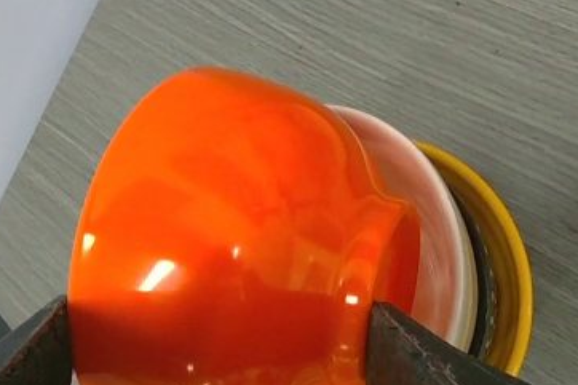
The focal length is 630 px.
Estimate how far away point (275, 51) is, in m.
0.349
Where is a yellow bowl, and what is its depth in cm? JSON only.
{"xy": [505, 248], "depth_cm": 20.5}
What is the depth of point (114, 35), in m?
0.422
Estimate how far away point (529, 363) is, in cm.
26.0
